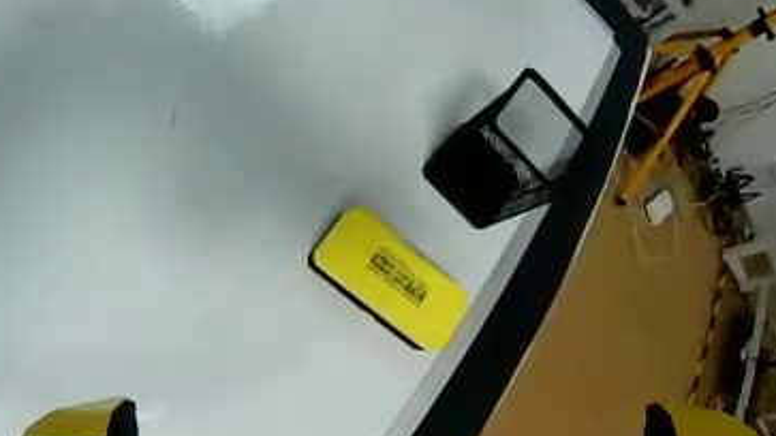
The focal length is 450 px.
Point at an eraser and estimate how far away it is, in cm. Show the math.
Position in the image: (385, 276)
Edges: (328, 229), (455, 330)
Size in pixels = √((455 − 328)² + (330 − 229)²) = 162 px
Real size ≈ 11.2 cm
Depth = focal length × real size ÷ size in pixels = 450 × 11.2 ÷ 162 = 31.1 cm
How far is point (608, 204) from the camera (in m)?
1.64
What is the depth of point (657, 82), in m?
1.54
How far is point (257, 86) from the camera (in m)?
0.32
